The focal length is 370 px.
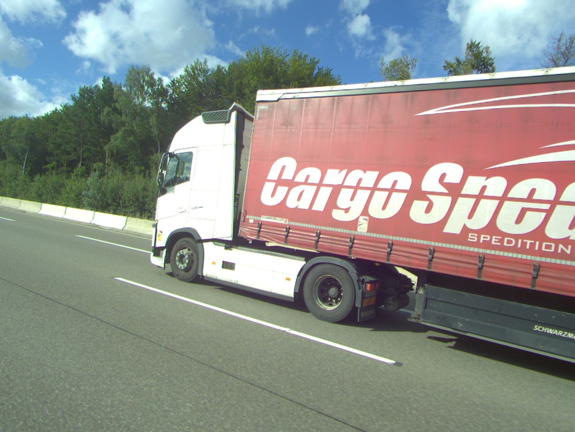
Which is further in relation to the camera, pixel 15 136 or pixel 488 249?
pixel 15 136

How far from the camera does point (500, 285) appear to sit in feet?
17.3

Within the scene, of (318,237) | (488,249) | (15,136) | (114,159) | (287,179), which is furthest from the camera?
(15,136)

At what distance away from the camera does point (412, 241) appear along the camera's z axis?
18.7 ft

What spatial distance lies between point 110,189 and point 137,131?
11546 millimetres

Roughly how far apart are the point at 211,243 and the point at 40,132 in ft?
289

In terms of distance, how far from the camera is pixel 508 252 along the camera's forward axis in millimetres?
4951

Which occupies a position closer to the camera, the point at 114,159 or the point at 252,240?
the point at 252,240

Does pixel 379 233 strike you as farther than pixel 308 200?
No

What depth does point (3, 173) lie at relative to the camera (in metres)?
70.9

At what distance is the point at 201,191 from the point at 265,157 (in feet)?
5.93

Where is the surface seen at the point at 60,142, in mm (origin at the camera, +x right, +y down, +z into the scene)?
(-42351, -13151, 70293)

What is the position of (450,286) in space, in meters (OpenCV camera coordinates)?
(2.72, 1.14, 6.05)

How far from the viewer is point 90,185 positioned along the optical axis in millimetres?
50543

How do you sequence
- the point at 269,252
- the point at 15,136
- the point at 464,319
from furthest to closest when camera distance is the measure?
the point at 15,136 → the point at 269,252 → the point at 464,319

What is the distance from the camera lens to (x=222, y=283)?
7771 mm

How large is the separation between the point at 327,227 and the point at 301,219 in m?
0.55

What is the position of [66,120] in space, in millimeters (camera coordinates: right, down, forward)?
(-37001, -15355, 63222)

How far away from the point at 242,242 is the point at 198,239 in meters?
1.21

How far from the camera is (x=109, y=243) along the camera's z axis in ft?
47.7

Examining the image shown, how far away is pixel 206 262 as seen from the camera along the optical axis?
315 inches

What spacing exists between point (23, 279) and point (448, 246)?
7120 millimetres

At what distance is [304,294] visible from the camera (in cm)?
663
